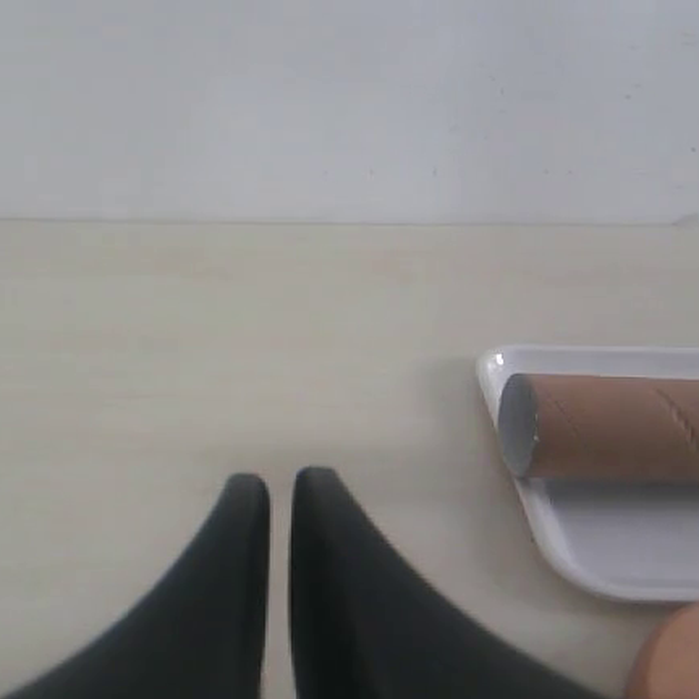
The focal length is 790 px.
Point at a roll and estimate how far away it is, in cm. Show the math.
Location: (586, 427)
Opposite edges: (647, 480), (651, 378)
Size in pixels = sqrt((651 - 647)**2 + (480 - 378)**2) = 102 px
True size ~ 4.9 cm
Distance from the camera = focal length * true size / size in pixels = 790 * 4.9 / 102 = 38.0 cm
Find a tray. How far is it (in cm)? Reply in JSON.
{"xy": [636, 542], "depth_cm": 37.3}
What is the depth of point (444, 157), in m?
0.653
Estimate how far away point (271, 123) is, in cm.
63.5
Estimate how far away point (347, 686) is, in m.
0.064
